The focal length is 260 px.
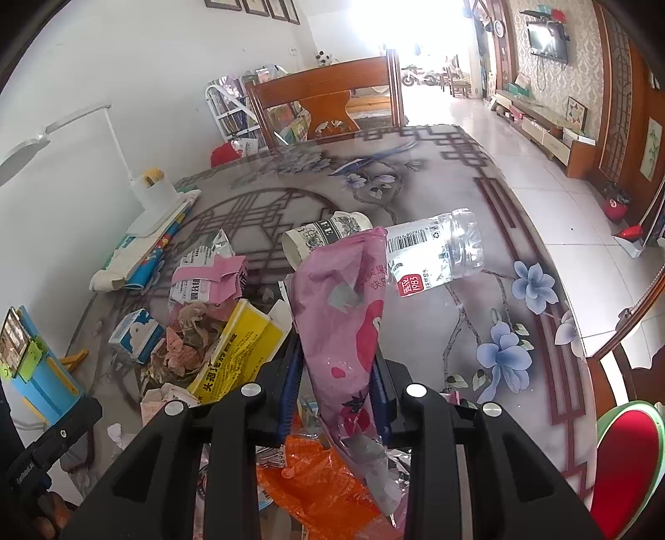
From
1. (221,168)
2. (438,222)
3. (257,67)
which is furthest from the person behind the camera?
(257,67)

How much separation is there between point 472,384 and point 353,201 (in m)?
0.280

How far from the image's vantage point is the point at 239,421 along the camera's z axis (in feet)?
0.205

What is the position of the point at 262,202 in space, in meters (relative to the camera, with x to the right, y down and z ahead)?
(-0.124, -0.137, 0.423)

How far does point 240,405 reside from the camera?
0.228 feet

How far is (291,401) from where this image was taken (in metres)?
0.082

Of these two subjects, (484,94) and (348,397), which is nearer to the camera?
(348,397)

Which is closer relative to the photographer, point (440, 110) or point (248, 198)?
point (248, 198)

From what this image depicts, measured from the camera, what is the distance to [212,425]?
2.53 inches

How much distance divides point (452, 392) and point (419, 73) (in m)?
5.359

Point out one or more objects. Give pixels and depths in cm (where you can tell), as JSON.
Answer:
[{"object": "clear plastic bottle", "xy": [437, 253]}, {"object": "doorway", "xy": [420, 29]}, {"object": "patterned paper cup", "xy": [324, 234], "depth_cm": 25.3}]

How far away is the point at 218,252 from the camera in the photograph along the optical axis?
0.856ft

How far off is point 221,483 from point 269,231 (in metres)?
0.343

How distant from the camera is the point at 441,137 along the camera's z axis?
1.460 ft

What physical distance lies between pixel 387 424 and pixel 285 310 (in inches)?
6.79

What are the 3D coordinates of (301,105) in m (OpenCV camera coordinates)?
(-0.083, -0.464, 0.561)

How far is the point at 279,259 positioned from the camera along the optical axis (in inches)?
12.26

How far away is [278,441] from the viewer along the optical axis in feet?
0.212
